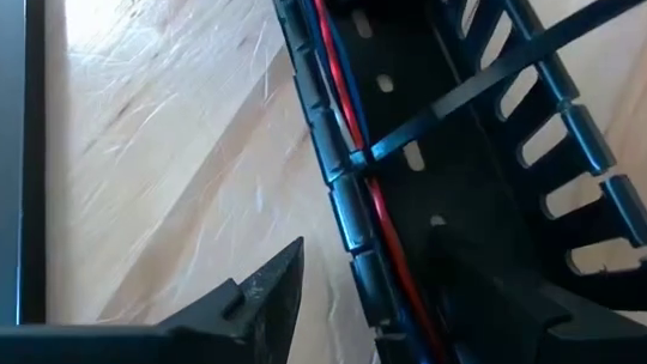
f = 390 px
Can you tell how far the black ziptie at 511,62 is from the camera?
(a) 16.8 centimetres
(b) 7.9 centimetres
(b) 7.9 centimetres

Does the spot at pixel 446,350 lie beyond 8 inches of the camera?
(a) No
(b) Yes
(a) No

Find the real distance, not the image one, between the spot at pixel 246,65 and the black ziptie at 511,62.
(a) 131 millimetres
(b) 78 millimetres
(b) 78 millimetres

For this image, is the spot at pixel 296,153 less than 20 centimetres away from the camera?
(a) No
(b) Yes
(b) Yes

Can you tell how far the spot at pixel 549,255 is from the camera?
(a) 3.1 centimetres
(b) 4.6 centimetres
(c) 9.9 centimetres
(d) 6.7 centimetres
(c) 9.9 centimetres

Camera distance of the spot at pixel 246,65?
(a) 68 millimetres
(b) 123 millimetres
(b) 123 millimetres

